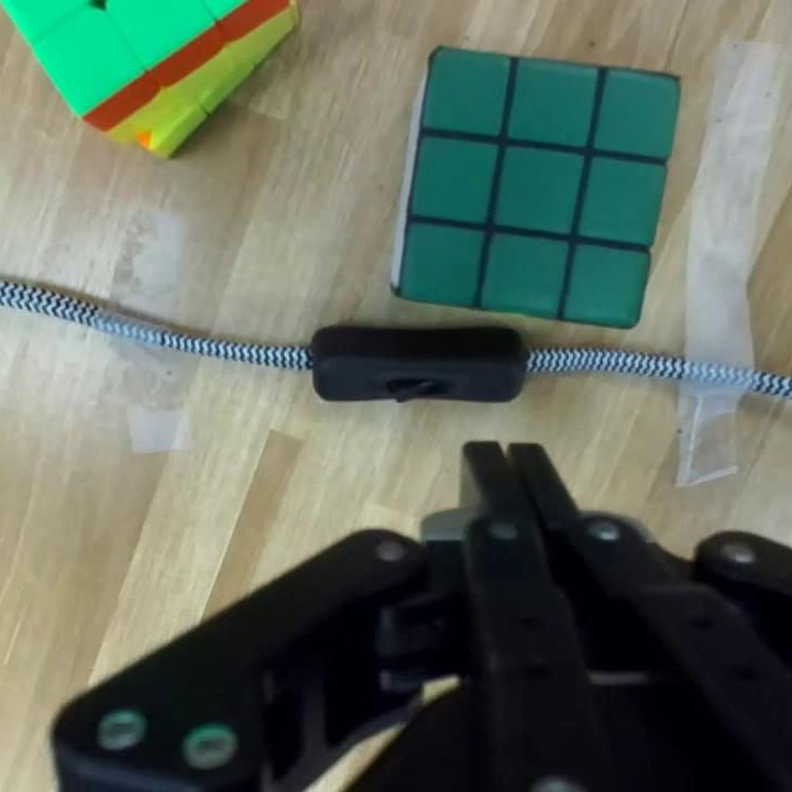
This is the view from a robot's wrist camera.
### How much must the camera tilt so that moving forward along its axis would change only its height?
10 degrees

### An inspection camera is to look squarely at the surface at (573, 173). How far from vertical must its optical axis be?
2 degrees

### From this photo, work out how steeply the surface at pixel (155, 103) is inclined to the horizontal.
89 degrees

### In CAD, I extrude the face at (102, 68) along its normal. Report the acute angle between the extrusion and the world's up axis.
3 degrees

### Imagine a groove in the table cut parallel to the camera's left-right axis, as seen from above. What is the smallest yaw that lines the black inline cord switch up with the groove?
1 degree

